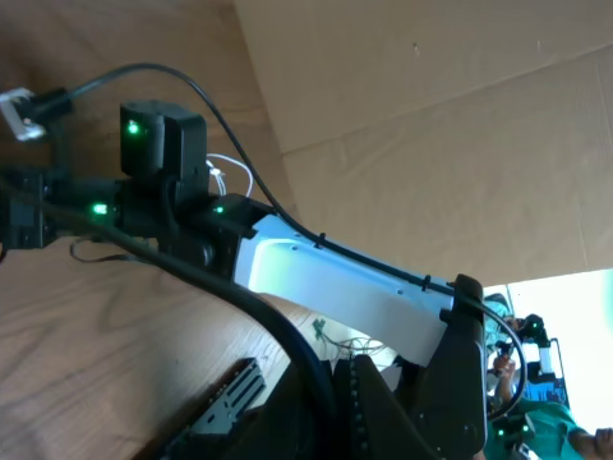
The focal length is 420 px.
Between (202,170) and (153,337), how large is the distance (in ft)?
0.979

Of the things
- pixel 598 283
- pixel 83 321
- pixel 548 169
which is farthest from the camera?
pixel 598 283

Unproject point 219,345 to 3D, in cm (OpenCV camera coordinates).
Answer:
(-14.0, 18.7, 68.0)

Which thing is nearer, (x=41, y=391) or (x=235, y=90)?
(x=41, y=391)

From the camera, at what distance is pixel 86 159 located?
53.8cm

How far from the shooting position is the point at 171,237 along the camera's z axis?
0.355 m

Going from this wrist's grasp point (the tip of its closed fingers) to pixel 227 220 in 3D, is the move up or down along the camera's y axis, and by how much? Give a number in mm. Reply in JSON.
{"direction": "up", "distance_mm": 42}

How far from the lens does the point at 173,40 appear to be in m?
0.730

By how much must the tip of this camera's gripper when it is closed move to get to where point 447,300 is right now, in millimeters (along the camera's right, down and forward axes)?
(111, 24, 239)

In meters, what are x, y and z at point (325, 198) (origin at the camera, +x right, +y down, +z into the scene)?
(0.045, -0.073, 0.975)

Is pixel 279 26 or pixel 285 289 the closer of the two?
pixel 285 289

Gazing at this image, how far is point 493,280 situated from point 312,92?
56.9 cm

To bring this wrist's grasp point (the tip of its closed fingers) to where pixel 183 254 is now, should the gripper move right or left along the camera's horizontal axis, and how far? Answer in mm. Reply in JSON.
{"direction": "left", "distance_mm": 107}

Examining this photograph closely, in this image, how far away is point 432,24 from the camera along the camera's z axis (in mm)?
779

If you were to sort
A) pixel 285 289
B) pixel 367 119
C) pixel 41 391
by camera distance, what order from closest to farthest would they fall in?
pixel 285 289, pixel 41 391, pixel 367 119

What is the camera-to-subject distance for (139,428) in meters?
0.526

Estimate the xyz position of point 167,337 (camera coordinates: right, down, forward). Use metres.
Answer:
(-0.193, 0.151, 0.593)

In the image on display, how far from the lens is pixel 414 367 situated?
0.321 metres

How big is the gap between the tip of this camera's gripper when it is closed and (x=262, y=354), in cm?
70.5

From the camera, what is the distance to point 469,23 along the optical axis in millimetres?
752

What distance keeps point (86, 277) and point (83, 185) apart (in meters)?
0.178

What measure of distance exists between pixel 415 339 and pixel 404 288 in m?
0.042

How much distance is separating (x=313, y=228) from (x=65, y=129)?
58.9cm

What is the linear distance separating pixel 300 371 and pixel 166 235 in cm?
30.3

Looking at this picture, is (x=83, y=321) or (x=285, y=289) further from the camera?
(x=83, y=321)

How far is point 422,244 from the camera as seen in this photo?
0.912 meters

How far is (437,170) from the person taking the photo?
854 millimetres
